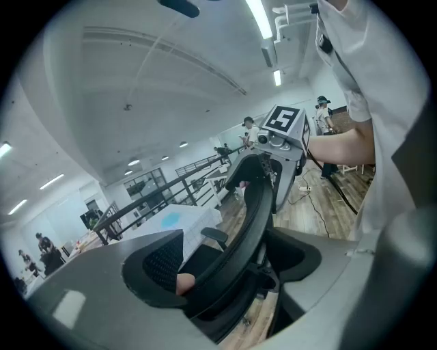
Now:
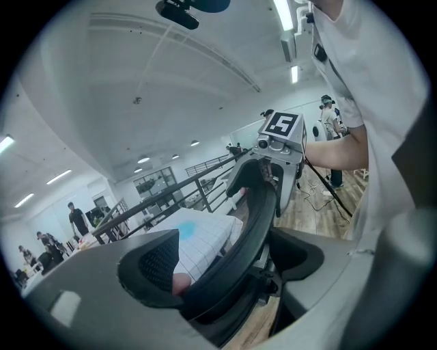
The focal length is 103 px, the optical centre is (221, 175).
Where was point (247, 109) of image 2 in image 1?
[234, 110]
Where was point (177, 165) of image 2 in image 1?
[167, 166]
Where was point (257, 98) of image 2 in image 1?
[243, 100]
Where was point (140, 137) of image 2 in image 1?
[130, 139]
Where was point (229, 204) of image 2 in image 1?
[214, 200]
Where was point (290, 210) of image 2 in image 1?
hidden
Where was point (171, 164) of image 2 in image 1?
[160, 165]
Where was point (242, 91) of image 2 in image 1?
[228, 94]
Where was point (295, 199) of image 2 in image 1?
hidden
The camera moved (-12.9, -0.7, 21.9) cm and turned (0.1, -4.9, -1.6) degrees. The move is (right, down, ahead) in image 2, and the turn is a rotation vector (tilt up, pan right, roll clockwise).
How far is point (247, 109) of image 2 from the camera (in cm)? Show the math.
In image 1: (234, 110)
Lens distortion: too large to triangulate
Depth ~ 464.3 cm
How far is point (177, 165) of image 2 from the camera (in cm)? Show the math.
In image 1: (167, 166)
Lens distortion: small
Without the rotation = (167, 166) rotated by (-0.1, 4.9, 1.6) degrees = (178, 165)
Shift in x = 178 - 177 = 1 px, too small to triangulate
Depth ~ 652.3 cm
